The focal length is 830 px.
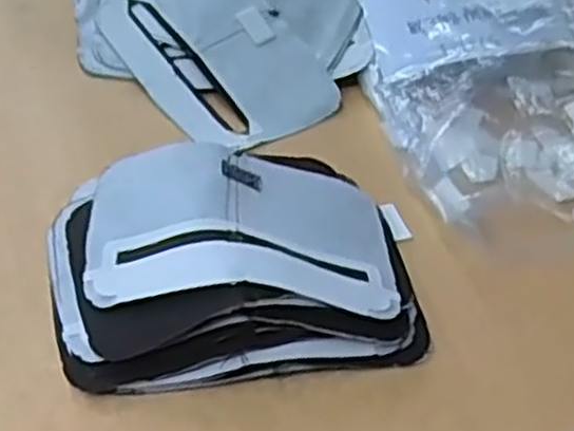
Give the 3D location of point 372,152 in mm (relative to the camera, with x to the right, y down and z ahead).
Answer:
(64, -48, 631)

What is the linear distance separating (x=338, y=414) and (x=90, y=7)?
419 millimetres

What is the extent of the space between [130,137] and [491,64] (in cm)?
26.9

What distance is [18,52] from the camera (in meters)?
0.669

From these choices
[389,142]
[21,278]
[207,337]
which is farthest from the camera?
[389,142]

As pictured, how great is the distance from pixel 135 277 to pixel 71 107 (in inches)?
8.21

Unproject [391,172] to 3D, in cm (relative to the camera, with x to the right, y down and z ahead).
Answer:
(7.6, -3.1, 60.7)

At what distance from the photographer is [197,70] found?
2.138ft

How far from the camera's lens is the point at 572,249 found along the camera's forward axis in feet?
1.870

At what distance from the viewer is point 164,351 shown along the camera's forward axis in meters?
0.447

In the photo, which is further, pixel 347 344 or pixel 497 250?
pixel 497 250

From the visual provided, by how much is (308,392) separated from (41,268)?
0.180 m

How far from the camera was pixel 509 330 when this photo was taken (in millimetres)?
521

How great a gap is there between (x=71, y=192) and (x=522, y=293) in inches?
11.91

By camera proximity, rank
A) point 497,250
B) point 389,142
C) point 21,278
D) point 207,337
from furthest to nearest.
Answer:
point 389,142
point 497,250
point 21,278
point 207,337

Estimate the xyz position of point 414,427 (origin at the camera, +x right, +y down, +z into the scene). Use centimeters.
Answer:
(6.9, 11.6, 46.2)

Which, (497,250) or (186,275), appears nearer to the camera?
(186,275)

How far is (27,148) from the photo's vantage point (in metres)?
0.580

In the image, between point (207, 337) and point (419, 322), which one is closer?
point (207, 337)

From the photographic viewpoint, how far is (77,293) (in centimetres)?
47.4

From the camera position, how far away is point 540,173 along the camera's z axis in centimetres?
61.7

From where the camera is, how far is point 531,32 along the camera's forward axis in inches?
24.10

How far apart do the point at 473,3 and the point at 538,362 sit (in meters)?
0.309
